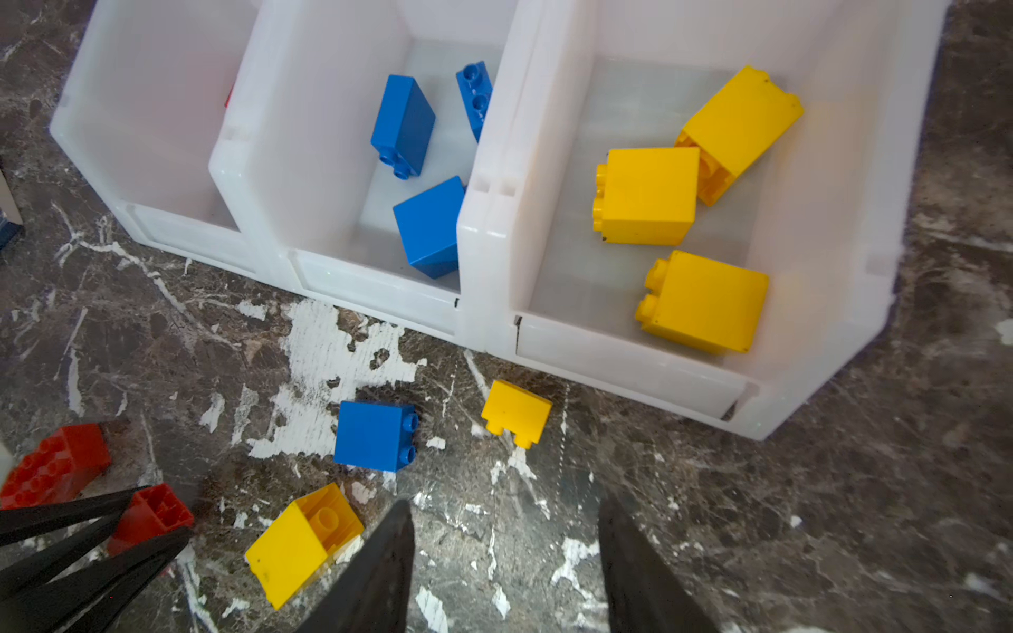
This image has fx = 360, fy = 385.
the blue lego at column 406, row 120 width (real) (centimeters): 3.4
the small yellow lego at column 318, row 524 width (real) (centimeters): 3.3
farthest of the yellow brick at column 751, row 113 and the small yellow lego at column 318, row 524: small yellow lego
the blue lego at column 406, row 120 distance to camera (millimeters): 195
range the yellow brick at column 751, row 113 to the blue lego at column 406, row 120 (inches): 6.5
